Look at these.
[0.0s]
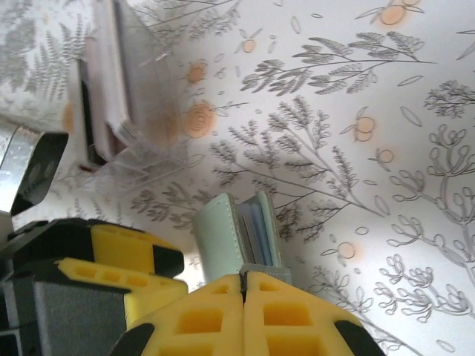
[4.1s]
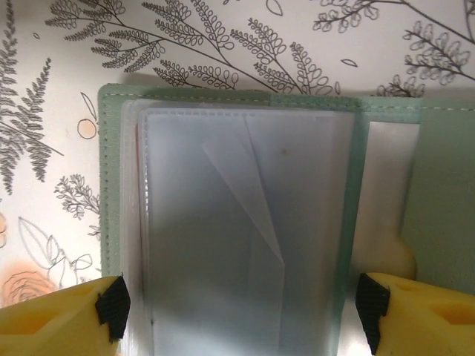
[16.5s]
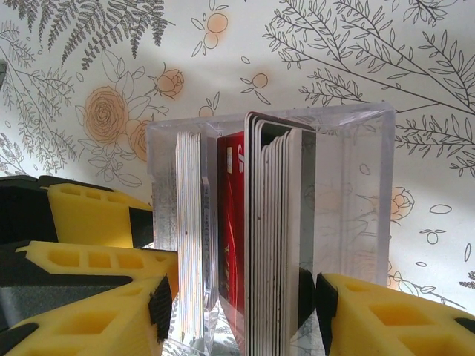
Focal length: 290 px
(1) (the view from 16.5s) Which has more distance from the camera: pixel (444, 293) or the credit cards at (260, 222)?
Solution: Pixel (444, 293)
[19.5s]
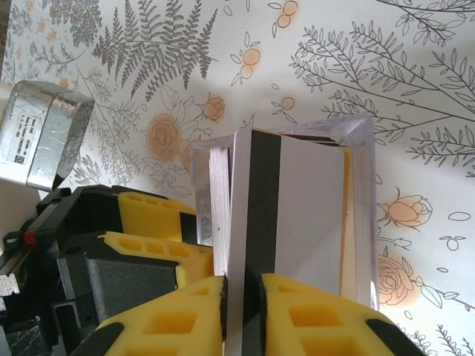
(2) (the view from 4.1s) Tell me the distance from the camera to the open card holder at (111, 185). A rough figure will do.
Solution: About 11 centimeters
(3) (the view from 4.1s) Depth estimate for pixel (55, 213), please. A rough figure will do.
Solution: About 12 centimeters
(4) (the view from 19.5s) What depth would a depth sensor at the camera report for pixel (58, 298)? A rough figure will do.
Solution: About 13 centimeters
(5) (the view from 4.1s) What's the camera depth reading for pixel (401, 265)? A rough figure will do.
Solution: About 9 centimeters
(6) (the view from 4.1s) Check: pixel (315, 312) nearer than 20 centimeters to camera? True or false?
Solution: True
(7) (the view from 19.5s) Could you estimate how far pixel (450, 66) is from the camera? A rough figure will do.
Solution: About 14 centimeters
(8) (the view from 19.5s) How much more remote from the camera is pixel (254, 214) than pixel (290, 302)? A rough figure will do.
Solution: About 3 centimeters
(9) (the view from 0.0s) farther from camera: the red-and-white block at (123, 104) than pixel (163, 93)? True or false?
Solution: False
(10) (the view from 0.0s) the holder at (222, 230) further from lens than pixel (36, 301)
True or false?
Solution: True
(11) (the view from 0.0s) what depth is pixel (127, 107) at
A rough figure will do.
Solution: About 16 centimeters
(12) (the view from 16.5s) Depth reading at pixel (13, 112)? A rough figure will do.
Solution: About 24 centimeters
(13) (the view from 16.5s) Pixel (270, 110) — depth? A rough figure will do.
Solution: About 16 centimeters
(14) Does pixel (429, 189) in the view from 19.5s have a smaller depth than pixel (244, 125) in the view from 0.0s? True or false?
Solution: True
